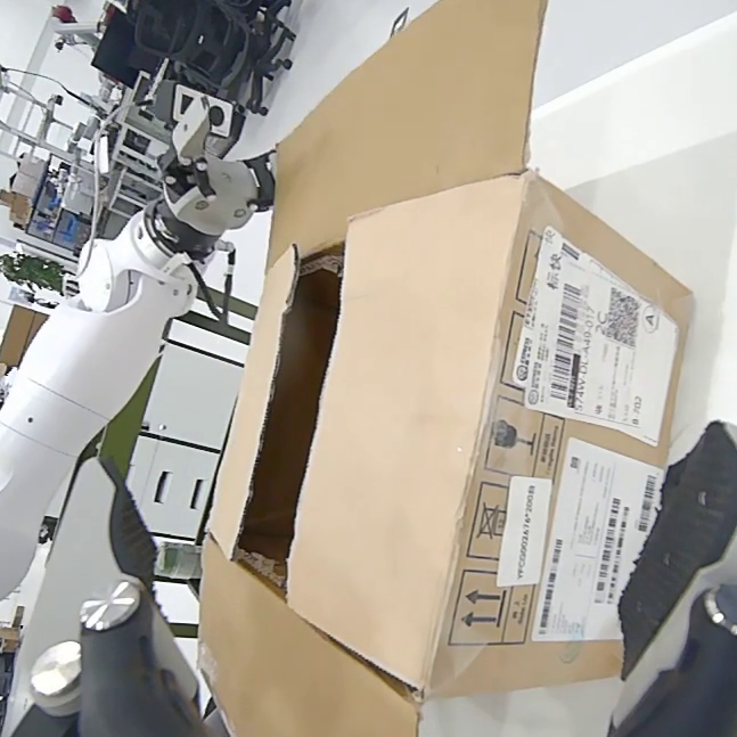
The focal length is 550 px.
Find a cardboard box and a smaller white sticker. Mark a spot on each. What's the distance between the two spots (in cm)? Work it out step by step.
Cardboard box: pixel (444, 464), depth ≈ 23.7 cm
Smaller white sticker: pixel (525, 526), depth ≈ 24.6 cm
Gap across the image ≈ 4.8 cm
Depth gap = 24.6 − 23.7 = 0.9 cm
Distance = √(gap across the image² + depth gap²) = √(4.8² + 0.9²) = 4.9 cm
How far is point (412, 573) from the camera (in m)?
0.238
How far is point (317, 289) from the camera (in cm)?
46.9
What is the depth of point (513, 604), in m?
0.245
